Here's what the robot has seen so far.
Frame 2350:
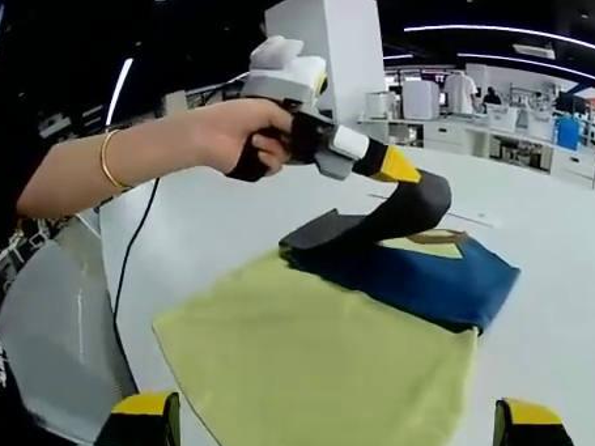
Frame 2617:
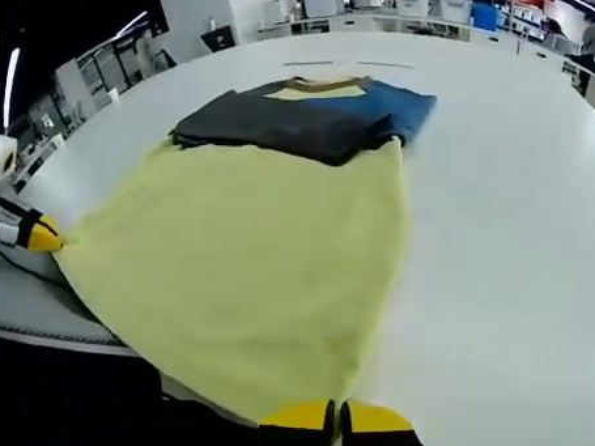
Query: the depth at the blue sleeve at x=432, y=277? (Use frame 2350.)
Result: About 30.9 centimeters
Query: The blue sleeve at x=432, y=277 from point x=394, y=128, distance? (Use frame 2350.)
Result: About 318.8 centimeters
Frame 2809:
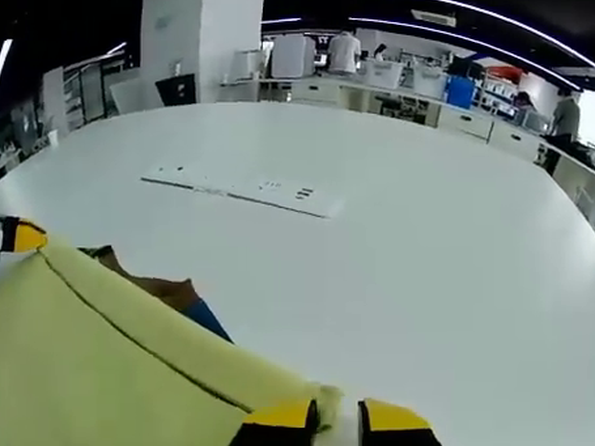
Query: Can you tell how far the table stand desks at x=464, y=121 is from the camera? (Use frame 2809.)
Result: About 162.1 centimeters
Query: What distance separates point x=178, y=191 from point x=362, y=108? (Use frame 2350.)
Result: About 256.3 centimeters
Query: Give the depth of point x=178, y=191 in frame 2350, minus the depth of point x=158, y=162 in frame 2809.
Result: 63.3 centimeters
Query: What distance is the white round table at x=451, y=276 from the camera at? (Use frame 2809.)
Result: About 19.2 centimeters
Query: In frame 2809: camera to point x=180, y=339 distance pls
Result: About 13.7 centimeters
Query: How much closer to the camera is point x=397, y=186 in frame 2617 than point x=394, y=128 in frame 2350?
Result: 289.2 centimeters
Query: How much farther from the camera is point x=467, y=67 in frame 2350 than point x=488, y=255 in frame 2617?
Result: 477.4 centimeters
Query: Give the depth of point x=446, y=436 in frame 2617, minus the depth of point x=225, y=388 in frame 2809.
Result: -3.4 centimeters
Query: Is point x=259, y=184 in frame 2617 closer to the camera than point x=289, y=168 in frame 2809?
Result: Yes
